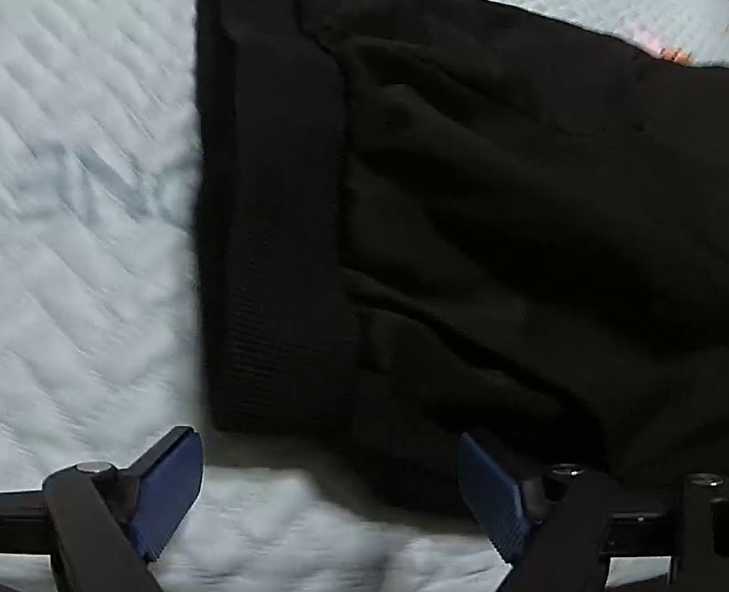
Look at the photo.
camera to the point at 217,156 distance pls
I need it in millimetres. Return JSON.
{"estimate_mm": 233}

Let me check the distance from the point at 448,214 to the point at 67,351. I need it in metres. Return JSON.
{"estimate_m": 0.140}

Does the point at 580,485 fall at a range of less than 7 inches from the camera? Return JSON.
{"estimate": true}

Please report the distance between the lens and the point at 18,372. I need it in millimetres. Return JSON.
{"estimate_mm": 174}

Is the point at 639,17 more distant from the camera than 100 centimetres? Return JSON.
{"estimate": false}

